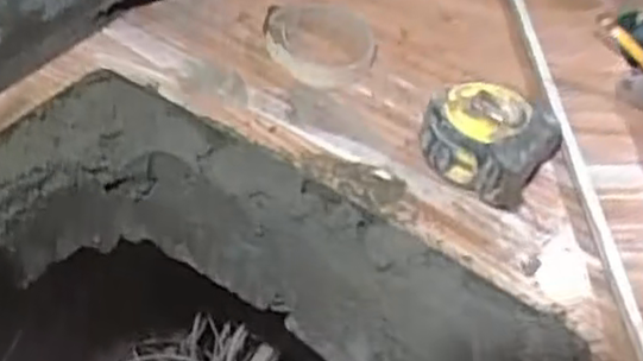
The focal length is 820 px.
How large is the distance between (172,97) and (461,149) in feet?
0.72

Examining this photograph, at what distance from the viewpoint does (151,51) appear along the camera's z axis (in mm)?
666

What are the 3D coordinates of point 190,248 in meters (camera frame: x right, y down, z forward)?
(-0.102, 0.053, 0.640)

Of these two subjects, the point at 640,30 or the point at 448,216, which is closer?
the point at 448,216

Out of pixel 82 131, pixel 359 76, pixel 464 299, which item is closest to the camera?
pixel 464 299

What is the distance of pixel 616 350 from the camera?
0.52 m

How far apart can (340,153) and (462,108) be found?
9.0 centimetres

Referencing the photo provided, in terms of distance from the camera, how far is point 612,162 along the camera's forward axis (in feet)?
2.06

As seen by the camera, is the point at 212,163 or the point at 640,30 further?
the point at 640,30

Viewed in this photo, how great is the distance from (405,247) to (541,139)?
0.12 m

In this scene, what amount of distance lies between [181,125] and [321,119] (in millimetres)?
107

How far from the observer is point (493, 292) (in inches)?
21.47

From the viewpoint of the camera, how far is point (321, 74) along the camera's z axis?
0.65m

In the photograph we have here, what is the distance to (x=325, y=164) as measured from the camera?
59.7cm

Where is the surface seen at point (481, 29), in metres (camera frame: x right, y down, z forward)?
(0.141, -0.136, 0.766)

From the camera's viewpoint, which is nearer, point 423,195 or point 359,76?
point 423,195

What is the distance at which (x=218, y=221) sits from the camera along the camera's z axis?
0.61 meters

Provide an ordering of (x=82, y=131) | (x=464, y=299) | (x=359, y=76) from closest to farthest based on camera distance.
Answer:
(x=464, y=299)
(x=82, y=131)
(x=359, y=76)

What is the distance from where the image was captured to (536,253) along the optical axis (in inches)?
22.27

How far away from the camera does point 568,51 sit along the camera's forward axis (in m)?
0.72

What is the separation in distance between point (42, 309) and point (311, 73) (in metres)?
0.67

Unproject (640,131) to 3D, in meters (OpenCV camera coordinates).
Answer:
(0.231, -0.037, 0.653)

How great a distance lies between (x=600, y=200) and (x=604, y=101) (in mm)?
111
